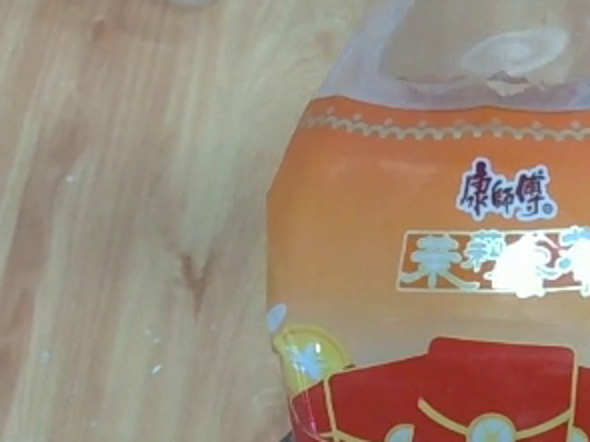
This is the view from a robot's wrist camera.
- Please compare point (93,155) and point (427,227) and say which is nearer to the camera.
- Measured from the camera, the closer of point (93,155) and point (427,227) is point (427,227).
- i need the depth for point (307,213)
(Unit: m) A rough figure will do.
- The depth of point (307,213) is 0.10 metres.
- delta depth point (27,265) vs point (459,361), in m? A rough figure will do.
- Point (27,265) is farther from the camera than point (459,361) by 0.26 metres.
- From this vantage point, how far off is point (451,329), in m? A rough figure will do.
- Point (451,329) is at a depth of 0.09 metres.
- Camera-to-point (351,153) range, in m? A rough figure will do.
- The camera's distance to point (351,153) comes out to 0.10 metres.
- What's the length of the vector from point (27,265) to point (459,361), in m? A rough figure will do.
- Measured point to point, point (27,265) and point (459,361) are 0.29 metres apart.
